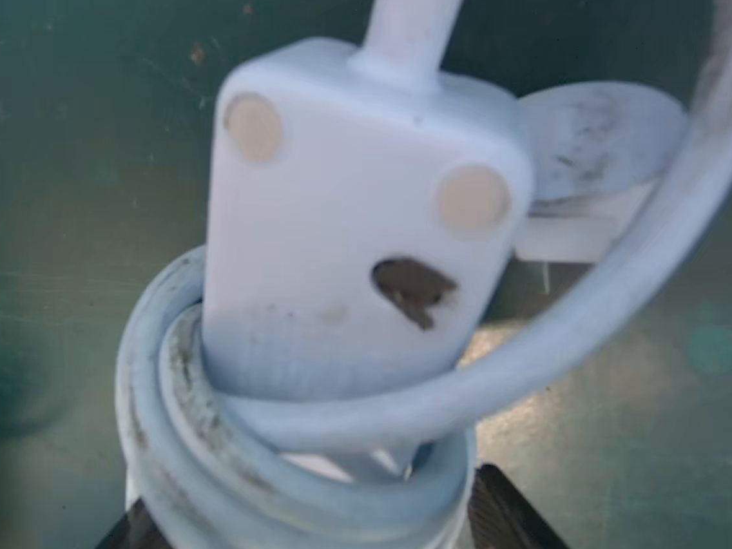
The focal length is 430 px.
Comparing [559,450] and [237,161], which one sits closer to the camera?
[237,161]

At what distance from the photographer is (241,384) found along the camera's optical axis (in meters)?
0.07

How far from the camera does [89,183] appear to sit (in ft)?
0.42

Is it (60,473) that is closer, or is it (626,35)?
(626,35)

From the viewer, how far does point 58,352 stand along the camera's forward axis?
0.506 ft

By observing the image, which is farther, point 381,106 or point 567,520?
point 567,520

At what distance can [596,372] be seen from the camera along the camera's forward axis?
4.85 inches

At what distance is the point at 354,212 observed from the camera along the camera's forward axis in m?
0.06

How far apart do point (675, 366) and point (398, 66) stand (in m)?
0.11

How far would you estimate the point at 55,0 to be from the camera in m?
0.11

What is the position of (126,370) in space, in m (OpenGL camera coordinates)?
(-0.043, -0.016, -0.074)

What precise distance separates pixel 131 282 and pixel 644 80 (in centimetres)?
15.0

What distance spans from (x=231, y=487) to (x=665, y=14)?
120 mm

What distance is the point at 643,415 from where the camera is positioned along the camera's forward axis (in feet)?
0.41

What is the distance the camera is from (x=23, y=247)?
0.462 ft

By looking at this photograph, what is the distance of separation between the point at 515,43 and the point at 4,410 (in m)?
0.23

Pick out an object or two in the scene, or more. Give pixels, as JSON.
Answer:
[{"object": "plug", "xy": [586, 159]}]

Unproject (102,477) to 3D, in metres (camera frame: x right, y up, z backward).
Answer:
(-0.110, -0.078, -0.173)
